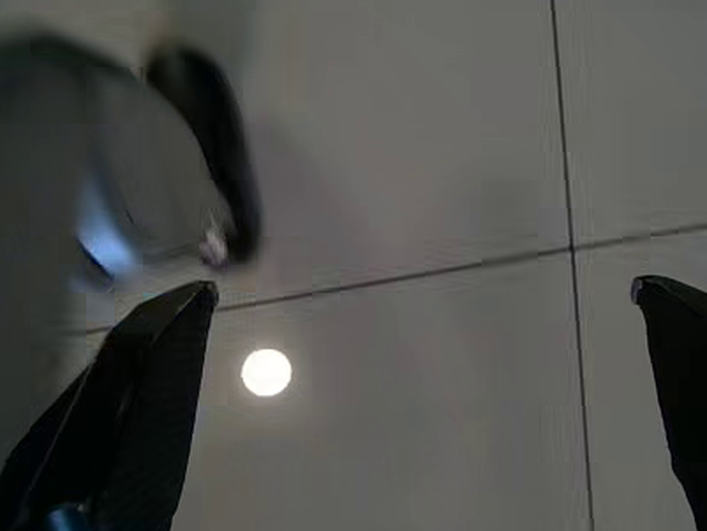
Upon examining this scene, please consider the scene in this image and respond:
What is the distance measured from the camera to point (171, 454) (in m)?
0.093

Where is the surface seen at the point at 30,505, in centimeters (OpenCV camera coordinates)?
(-3.0, 2.2, 7.0)

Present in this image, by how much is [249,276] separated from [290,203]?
0.077 meters

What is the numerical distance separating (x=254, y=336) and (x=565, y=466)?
34.4cm

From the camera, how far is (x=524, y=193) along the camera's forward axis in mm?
652

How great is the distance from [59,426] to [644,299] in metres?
0.086

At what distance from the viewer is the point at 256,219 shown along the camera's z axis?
64.1cm

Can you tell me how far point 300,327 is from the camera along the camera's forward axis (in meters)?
0.674

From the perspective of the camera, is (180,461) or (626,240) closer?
(180,461)

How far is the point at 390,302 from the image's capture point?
67.6 cm

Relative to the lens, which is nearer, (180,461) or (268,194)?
(180,461)

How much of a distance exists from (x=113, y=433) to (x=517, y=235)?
2.021ft

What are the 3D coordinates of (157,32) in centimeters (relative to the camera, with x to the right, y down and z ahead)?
(-16.5, -19.6, 58.6)

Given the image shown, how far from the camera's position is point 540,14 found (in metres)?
0.608

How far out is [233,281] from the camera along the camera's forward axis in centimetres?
65.5

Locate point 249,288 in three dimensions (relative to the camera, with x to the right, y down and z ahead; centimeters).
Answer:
(-9.5, 2.0, 65.8)

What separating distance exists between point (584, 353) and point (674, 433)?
0.635m

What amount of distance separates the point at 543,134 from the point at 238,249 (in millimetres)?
297

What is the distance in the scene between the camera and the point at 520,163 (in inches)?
25.35

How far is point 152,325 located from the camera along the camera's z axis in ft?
0.305
